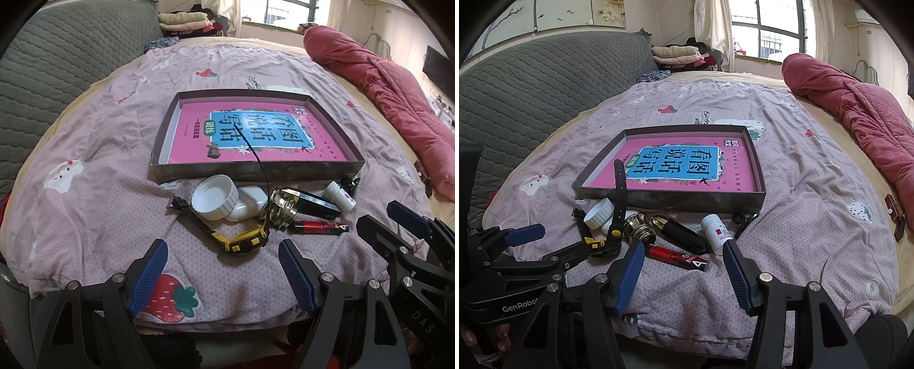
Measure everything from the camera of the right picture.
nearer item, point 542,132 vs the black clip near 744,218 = black clip near 744,218
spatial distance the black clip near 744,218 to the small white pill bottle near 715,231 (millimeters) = 45
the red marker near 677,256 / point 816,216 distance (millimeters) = 200
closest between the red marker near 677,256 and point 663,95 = red marker near 677,256
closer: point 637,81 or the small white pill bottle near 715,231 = small white pill bottle near 715,231
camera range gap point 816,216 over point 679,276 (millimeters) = 27
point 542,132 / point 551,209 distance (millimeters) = 562
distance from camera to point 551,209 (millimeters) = 253
